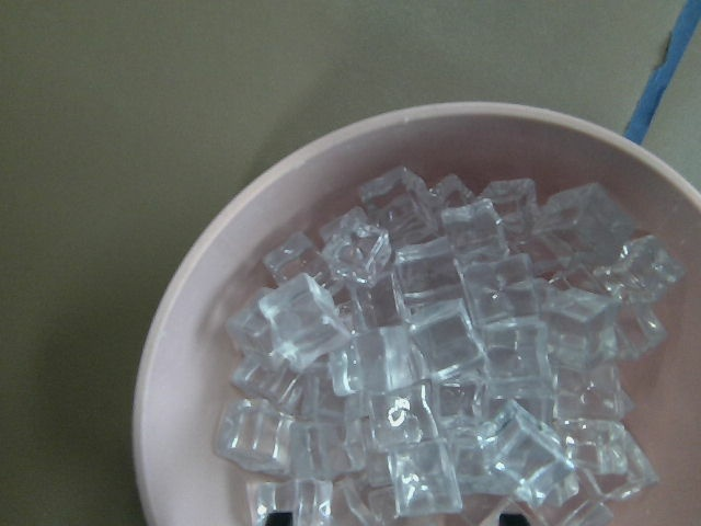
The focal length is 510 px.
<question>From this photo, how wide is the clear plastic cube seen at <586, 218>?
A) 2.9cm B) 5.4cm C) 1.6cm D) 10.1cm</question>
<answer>A</answer>
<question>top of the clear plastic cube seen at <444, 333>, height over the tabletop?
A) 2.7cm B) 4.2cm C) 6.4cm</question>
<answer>C</answer>
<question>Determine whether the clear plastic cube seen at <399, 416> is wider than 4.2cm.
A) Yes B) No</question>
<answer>B</answer>
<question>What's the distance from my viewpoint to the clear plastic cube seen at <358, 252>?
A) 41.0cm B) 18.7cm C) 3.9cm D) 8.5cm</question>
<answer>B</answer>
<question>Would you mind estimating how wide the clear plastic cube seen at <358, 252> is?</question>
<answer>2.4cm.</answer>
